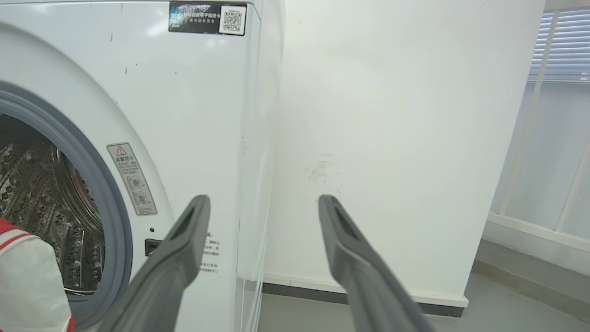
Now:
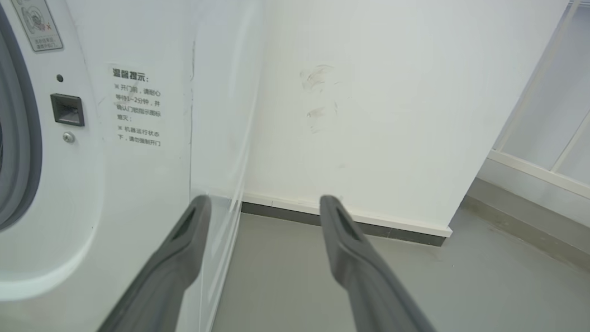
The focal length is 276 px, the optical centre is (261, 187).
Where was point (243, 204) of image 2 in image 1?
[264, 284]
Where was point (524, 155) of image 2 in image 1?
[527, 217]
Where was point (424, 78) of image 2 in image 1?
[412, 166]
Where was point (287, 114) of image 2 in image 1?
[297, 202]
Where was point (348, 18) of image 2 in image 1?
[340, 126]
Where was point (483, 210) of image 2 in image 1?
[498, 275]
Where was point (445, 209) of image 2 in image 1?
[457, 277]
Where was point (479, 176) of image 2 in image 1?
[487, 239]
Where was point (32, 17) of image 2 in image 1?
[139, 197]
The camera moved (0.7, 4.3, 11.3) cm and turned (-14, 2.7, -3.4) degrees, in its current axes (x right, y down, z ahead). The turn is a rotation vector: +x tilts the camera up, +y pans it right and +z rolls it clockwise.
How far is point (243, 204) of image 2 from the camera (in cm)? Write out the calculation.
In image 1: (264, 284)
Lens distortion: small
Without the rotation = (264, 284) rotated by (14, -2.7, 3.4) degrees = (248, 213)
Shift in y = 213 − 204 = 9 px, too small to triangulate
Depth ≈ 94.8 cm
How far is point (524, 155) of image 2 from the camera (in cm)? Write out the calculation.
In image 1: (527, 217)
Lens distortion: too large to triangulate
Depth ≈ 121.2 cm
